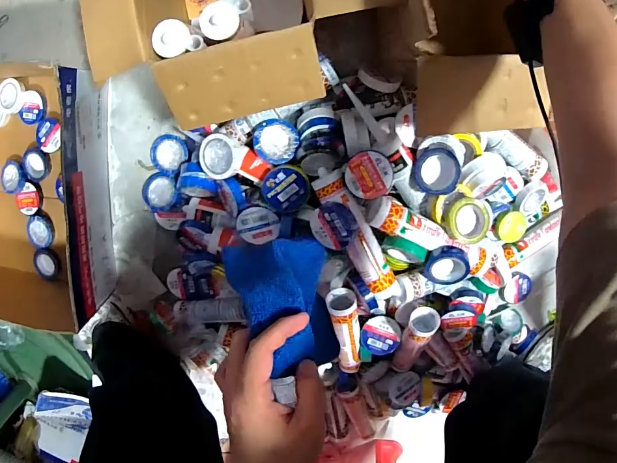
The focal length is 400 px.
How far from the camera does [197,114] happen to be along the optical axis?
0.472m

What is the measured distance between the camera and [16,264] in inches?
28.82

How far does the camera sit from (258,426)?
254 mm

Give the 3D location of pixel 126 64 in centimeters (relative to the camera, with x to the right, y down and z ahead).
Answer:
(-22.3, -19.4, 42.0)

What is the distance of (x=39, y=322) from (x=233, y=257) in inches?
28.47

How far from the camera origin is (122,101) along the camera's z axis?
25.61 inches

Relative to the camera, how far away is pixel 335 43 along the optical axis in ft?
1.940

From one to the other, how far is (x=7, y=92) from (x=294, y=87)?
0.605m

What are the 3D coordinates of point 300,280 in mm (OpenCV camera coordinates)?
(-7, 42, 341)

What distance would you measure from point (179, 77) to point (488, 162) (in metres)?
0.458

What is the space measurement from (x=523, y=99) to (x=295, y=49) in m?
0.294

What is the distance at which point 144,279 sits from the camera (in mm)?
746

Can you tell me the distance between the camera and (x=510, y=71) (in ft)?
1.368

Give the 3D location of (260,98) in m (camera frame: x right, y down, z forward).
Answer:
(-0.058, -0.157, 0.458)

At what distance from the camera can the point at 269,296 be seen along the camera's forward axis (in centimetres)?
31.1

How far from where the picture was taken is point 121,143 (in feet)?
2.209
